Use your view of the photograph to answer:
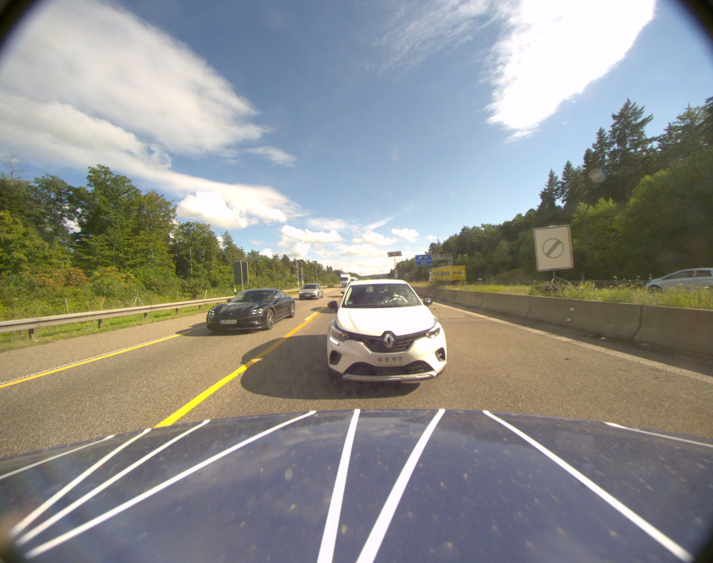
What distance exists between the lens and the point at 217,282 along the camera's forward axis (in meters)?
37.2

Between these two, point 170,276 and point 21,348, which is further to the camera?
point 170,276

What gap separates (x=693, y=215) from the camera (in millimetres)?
19826

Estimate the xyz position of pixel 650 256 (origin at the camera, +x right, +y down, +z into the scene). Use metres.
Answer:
(29.65, -2.86, 25.32)

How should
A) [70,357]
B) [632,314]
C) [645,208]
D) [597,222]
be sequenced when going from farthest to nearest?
[597,222] → [645,208] → [70,357] → [632,314]

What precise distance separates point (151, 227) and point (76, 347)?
7810 cm

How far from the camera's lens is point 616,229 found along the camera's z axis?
2760 centimetres

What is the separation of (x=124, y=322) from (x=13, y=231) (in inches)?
983

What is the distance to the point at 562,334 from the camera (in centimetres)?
708

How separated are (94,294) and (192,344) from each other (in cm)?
1684

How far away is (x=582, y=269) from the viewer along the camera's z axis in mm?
31034

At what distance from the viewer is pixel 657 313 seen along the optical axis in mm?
5227

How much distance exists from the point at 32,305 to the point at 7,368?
12348mm

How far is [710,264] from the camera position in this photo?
20.8m

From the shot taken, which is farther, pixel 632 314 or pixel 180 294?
pixel 180 294

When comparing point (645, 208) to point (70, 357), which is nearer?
point (70, 357)

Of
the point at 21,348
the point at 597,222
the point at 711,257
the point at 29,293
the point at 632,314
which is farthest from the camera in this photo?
the point at 597,222

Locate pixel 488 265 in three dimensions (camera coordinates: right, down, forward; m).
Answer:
(29.38, -4.09, 56.09)

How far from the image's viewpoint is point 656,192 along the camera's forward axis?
2218cm

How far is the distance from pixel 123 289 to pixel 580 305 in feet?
89.0

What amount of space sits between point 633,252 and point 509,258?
85.3 ft

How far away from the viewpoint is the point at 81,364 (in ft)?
18.6

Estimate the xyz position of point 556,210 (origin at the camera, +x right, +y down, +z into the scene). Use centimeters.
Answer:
(6134, -2275, 7753)
